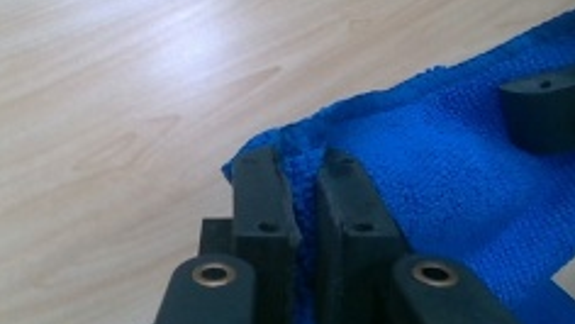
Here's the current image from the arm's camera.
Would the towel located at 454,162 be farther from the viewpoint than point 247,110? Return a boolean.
False
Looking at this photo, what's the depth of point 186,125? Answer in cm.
About 27 cm
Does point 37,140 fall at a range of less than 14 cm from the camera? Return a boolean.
False
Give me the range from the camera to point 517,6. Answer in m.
About 0.39 m
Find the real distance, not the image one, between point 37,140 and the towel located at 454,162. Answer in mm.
About 210 mm
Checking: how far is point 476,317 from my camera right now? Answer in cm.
About 6 cm
